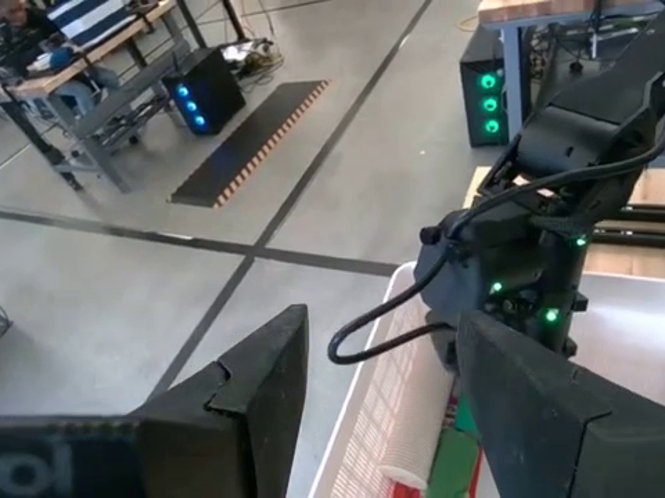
From where the picture was taken, pixel (649, 354) is about 0.41 m away.
From the viewpoint of this photo, pixel (654, 180) is 0.72 m away.
Measured from the camera, pixel (53, 335) is 2.36 m away.
The distance from the camera to pixel (412, 328) is 0.50 m.
The camera sees pixel (139, 240) at a depth of 2.74 m.
Relative to the camera, pixel (76, 242) sits at a depth of 2.94 m.
The depth of pixel (158, 293) is 2.32 m.
